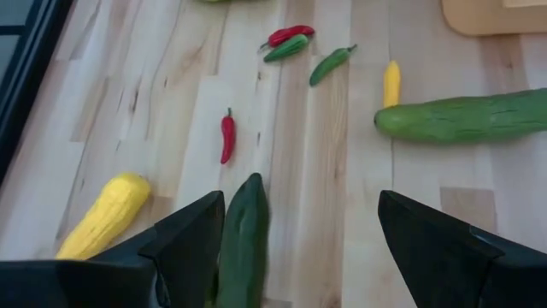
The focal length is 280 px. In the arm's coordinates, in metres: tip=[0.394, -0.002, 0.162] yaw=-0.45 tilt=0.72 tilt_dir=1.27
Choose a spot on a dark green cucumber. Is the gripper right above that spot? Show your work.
Dark green cucumber: pixel (242, 239)
Spot straight below the gripper: (310, 238)
Offset right in the image ≈ -0.059 m
Offset up in the image ≈ -0.002 m
Image right, in the arm's axes = (cos(yaw), sin(yaw)) = (cos(-0.45), sin(-0.45)) = (0.900, -0.435)
Image up, in the arm's axes = (-sin(yaw), cos(yaw)) = (0.435, 0.900)
Move = offset right * image right + offset up * image up = -0.059 * (0.900, -0.435) + (-0.002) * (0.435, 0.900) = (-0.054, 0.024) m
Goal = tip + move = (0.394, -0.002) + (-0.054, 0.024) = (0.340, 0.022) m
Distance to move = sqrt((-0.054)^2 + 0.024^2) = 0.059 m
Lined up (within 0.02 m)? 0.059 >= 0.02, so no
